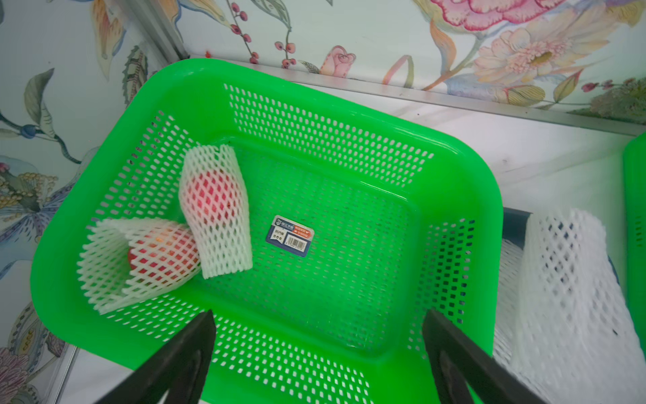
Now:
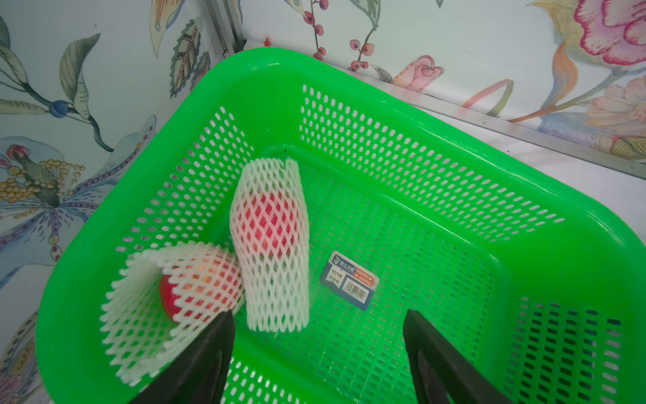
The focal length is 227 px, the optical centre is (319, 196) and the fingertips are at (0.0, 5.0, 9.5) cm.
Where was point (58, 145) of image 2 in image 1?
[32, 161]
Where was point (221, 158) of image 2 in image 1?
[169, 152]
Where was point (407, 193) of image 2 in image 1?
[335, 161]
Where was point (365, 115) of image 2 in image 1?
[280, 102]
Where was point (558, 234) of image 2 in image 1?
[434, 167]
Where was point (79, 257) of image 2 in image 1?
[56, 235]
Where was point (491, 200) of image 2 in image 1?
[390, 153]
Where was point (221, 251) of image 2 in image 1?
[175, 224]
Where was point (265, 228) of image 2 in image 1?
[204, 198]
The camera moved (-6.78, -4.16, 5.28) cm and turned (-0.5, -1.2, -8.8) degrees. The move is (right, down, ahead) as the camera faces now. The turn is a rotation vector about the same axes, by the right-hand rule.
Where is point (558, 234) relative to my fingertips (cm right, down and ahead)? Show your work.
Same point in image 1: (434, 167)
Lens distortion: small
Without the rotation = (434, 167) rotated by (0.5, 1.2, 8.8) degrees = (443, 183)
Parallax in x = 443 - 558 = -115 px
Pixels from centre = 443 - 319 = 124 px
Depth = (focal length * move right - pixels from centre * move ahead) / parallax = (227 * (-6.78) - 124 * 5.28) / (-115) = (-1539.06 - 654.72) / (-115) = -2193.78 / (-115) = 19.1 cm
Right of the camera ≈ 20.2 cm
Down from the camera ≈ 3.0 cm
From the fingertips = (right, down, depth) - fingertips = (20.2, 3.0, 19.1) - (0.0, 5.0, 9.5) = (20.2, -2.0, 9.6) cm
If I closed now, would that point be between the fingertips? no
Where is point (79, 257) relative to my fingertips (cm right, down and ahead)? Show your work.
Same point in image 1: (56, 235)
Lens distortion: small
Without the rotation = (56, 235) rotated by (0.5, 1.2, 8.8) degrees = (64, 193)
Parallax in y = 193 - 257 = -64 px
Pixels from centre = 193 - 196 = -3 px
Depth = (focal length * move down - pixels from centre * move ahead) / parallax = (227 * (-4.16) - (-3) * 5.28) / (-64) = (-944.32 - (-15.84)) / (-64) = -928.48 / (-64) = 14.5 cm
Right of the camera ≈ -15.5 cm
Down from the camera ≈ 3.7 cm
From the fingertips = (right, down, depth) - fingertips = (-15.5, 3.7, 14.5) - (0.0, 5.0, 9.5) = (-15.5, -1.3, 5.0) cm
If I closed now, would that point be between the fingertips? no
